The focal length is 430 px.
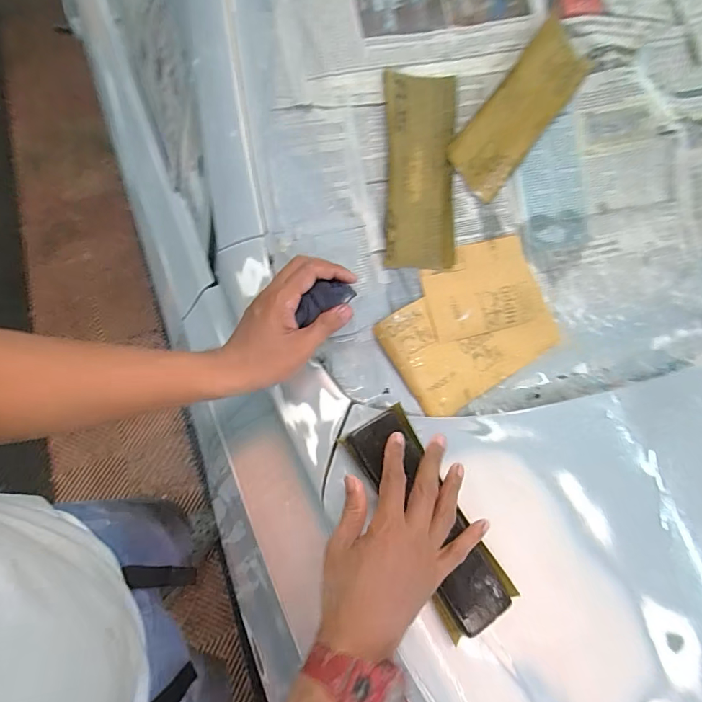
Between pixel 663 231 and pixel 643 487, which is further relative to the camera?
pixel 663 231

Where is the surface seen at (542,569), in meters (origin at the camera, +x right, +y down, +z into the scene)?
(0.210, 0.239, 0.469)

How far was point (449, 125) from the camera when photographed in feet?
1.70

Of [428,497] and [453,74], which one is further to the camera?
[453,74]

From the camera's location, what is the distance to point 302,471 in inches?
19.26

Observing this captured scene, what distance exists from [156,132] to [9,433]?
533mm

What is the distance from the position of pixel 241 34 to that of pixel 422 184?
26.6 centimetres

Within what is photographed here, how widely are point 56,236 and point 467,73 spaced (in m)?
1.76

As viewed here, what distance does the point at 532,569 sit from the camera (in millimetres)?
469

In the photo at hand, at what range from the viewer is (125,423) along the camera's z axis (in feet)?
4.55

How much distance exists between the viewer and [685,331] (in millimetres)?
602

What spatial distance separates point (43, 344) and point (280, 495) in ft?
1.00

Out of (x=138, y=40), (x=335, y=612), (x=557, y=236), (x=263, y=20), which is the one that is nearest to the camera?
(x=335, y=612)

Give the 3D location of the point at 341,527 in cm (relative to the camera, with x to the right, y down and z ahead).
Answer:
(-0.9, 15.7, 37.9)

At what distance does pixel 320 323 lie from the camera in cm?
42.1

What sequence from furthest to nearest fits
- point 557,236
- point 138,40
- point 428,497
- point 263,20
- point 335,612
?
point 138,40 → point 557,236 → point 263,20 → point 428,497 → point 335,612

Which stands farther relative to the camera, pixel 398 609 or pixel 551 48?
pixel 551 48

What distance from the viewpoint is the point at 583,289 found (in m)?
0.58

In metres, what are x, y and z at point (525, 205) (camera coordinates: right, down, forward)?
(0.225, -0.188, 0.550)

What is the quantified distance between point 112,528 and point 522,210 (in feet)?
2.18

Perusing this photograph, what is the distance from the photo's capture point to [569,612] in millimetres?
459

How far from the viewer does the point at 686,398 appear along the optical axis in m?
0.53

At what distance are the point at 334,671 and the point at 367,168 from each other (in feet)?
1.62
